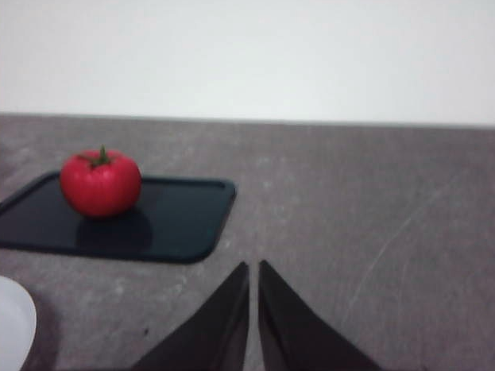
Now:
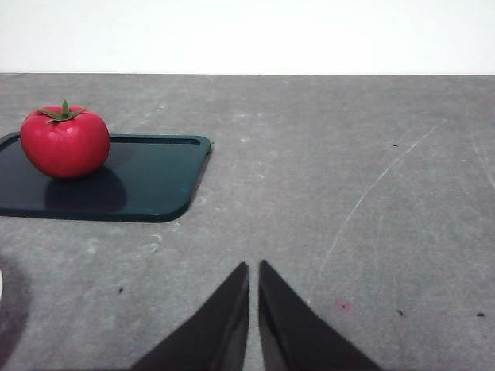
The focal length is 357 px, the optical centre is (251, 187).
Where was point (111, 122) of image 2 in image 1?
[142, 164]
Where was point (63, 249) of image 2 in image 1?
[93, 288]
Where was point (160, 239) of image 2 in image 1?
[184, 281]
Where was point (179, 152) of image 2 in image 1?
[204, 194]
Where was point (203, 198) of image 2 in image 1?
[226, 241]
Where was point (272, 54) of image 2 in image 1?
[295, 102]
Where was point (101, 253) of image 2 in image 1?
[128, 293]
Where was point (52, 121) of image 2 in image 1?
[90, 165]
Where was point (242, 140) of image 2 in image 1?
[266, 184]
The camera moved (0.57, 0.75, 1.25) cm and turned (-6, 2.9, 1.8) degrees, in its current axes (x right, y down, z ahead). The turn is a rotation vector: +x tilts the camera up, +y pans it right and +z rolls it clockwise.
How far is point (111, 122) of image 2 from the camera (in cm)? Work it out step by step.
Match in image 1: (142, 164)
Lens distortion: small
Corrected for the turn = (142, 164) rotated by (6, -2.9, -1.8) degrees = (119, 129)
Shift in x = 119 − 111 = 8 px, too small to triangulate
Depth by eye ≈ 50.9 cm
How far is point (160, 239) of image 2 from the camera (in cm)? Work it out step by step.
Match in image 1: (184, 281)
Lens distortion: small
Corrected for the turn = (184, 281) rotated by (6, -2.9, -1.8) degrees = (169, 245)
Shift in x = 169 − 160 = 9 px, too small to triangulate
Depth by eye ≈ 30.6 cm
